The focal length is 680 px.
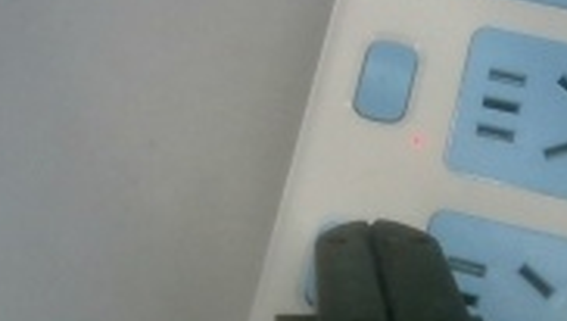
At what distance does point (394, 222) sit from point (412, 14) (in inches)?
1.87

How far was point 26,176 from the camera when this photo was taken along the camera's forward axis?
182mm

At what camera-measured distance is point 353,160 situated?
144 mm

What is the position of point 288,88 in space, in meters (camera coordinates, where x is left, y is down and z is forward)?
(-0.002, -0.018, 0.181)

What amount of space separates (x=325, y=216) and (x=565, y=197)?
0.049 m

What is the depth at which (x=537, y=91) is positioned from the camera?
0.470 feet

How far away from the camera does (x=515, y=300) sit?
0.132 meters

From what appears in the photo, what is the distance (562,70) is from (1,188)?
0.464 ft

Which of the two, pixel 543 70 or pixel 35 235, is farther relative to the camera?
pixel 35 235

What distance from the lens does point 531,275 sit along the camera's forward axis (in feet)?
0.436

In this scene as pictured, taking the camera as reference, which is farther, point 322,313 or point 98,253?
point 98,253

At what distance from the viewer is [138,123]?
7.18 inches

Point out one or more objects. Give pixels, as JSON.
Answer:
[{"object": "blue switch button", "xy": [309, 282]}]

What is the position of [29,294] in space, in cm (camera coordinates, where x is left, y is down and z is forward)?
(6.5, 3.5, 17.3)

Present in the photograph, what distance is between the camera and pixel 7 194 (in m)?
0.181

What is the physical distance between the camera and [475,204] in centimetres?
13.8

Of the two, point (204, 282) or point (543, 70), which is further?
point (204, 282)

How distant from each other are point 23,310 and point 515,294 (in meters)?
0.120
